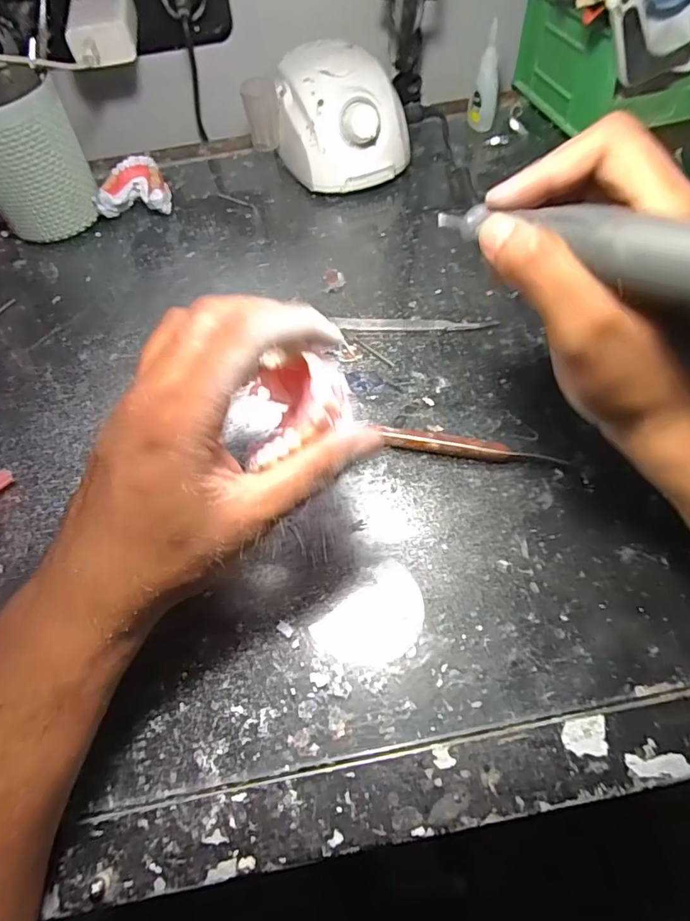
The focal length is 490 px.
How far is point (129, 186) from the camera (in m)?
0.452
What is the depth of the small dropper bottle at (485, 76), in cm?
48.8
